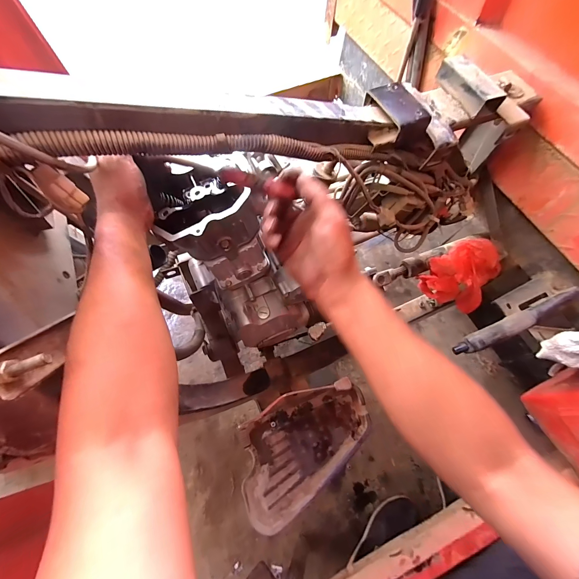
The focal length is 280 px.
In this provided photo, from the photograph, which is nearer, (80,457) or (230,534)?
(80,457)

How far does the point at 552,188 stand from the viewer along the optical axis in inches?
19.23

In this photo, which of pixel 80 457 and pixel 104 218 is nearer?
pixel 80 457

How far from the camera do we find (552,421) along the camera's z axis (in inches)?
18.46

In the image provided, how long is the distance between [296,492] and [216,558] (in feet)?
1.437

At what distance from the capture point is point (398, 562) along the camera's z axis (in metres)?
0.456

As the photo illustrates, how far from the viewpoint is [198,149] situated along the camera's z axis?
0.278 metres

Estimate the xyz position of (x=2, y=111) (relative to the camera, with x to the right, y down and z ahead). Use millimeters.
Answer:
(-209, -130, 202)

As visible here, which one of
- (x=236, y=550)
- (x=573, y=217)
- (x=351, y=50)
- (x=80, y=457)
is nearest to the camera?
(x=80, y=457)

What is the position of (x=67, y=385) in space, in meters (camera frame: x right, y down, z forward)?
(-0.182, 0.078, 0.227)

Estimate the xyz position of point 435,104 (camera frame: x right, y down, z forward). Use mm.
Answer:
(219, -278, 417)

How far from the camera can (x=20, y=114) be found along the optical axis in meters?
0.208

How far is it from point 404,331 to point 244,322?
0.286 m

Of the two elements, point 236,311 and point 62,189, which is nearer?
point 62,189

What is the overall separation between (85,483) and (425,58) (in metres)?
0.892

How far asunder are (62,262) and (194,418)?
0.321 meters

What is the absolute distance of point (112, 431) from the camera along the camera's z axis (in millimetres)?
211

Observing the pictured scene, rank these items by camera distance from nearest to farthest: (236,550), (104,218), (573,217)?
1. (104,218)
2. (573,217)
3. (236,550)

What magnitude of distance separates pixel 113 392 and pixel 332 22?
3.758 ft

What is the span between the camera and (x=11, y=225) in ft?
0.873

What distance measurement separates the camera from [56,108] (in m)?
0.217

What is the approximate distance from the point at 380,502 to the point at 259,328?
2.327 feet

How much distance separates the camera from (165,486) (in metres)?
0.188
